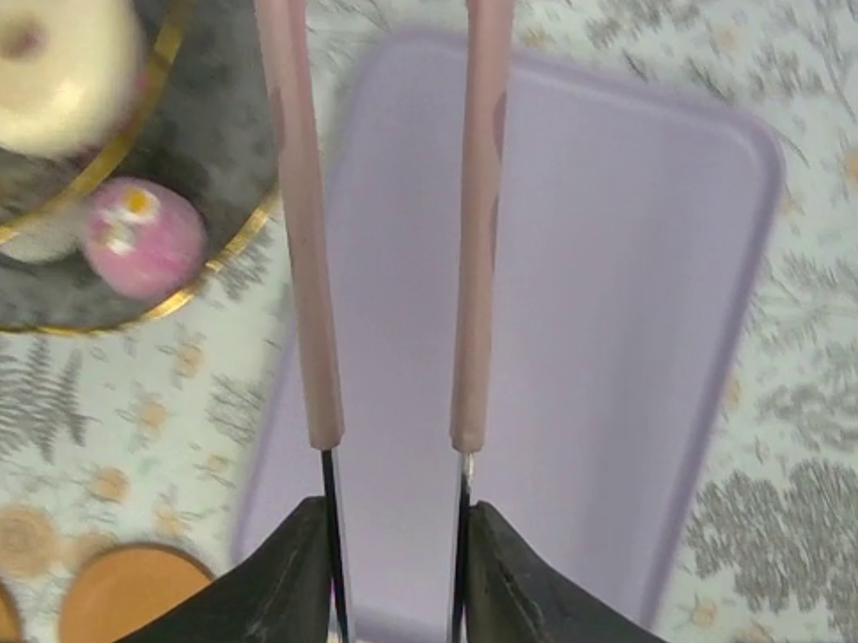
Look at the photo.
Prompt: Does a leftward nudge carry the pink cupcake toward the centre or away from the centre of the image?
Response: Away from the centre

Prompt: Starting at the middle of the photo, does the path to the pink cupcake head towards or away from the left border?
Response: Towards

Prompt: Which half of a mirrored copy of this photo contains the part of the lilac rectangular tray near (x=642, y=169), left or right?
Response: Left

